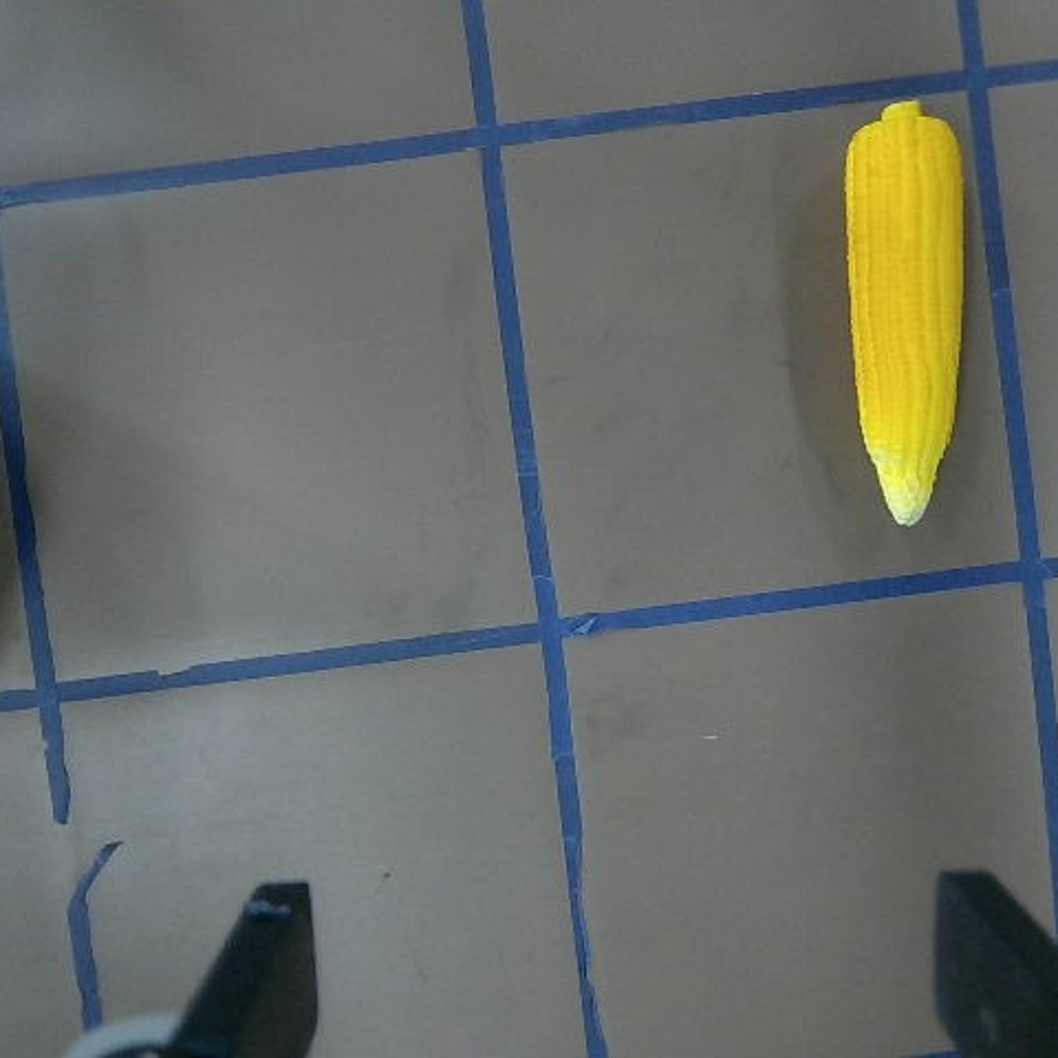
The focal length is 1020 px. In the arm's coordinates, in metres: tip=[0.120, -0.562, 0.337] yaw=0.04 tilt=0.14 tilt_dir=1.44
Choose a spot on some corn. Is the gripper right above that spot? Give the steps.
Corn: at (902, 159)
Where the gripper would land: (560, 672)
Error right in the image ≈ 0.154 m
Error up in the image ≈ 0.225 m
Image right, in the arm's axes = (cos(yaw), sin(yaw)) = (cos(0.04), sin(0.04)) = (0.999, 0.040)
Image up, in the arm's axes = (-sin(yaw), cos(yaw)) = (-0.040, 0.999)
Move = error right × image right + error up × image up = 0.154 × (0.999, 0.040) + 0.225 × (-0.040, 0.999) = (0.145, 0.231) m
New position = tip + move = (0.120, -0.562) + (0.145, 0.231) = (0.265, -0.331) m
Length of the move = √(0.145² + 0.231²) = 0.273 m
Lined up (within 0.02 m)? 0.273 ≥ 0.02, so no
